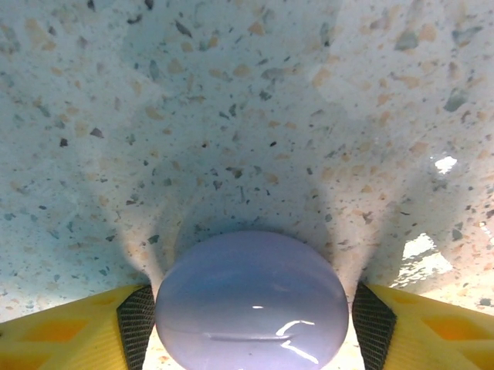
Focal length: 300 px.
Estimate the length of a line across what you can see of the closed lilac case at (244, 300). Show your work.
Real size ≈ 5.0 cm
Edge pixels: (156, 300), (346, 300)
Apparent size = 346 − 156 = 190 px
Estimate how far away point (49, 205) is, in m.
0.077
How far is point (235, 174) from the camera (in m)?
0.071
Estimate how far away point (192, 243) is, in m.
0.082
